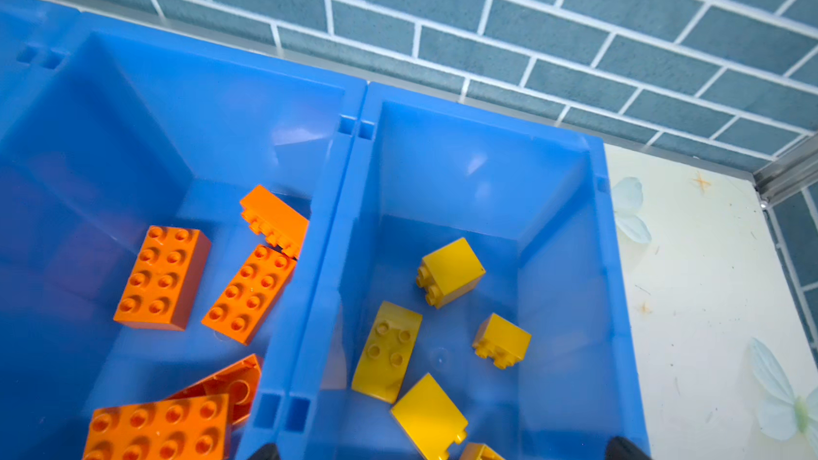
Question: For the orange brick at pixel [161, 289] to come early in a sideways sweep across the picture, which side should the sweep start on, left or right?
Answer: left

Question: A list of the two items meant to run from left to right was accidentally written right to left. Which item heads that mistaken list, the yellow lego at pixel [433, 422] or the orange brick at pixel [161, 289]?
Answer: the yellow lego

